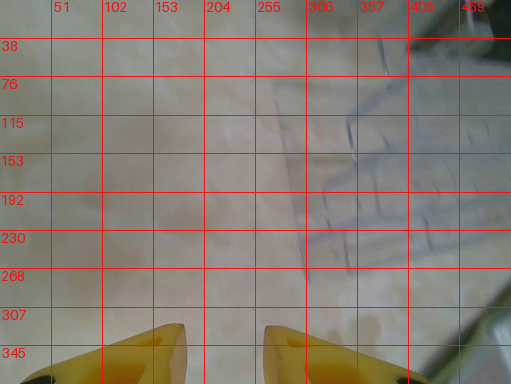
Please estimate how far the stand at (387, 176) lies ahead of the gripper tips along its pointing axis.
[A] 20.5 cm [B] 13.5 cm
[B] 13.5 cm
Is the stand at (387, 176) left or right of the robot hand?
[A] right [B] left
[A] right
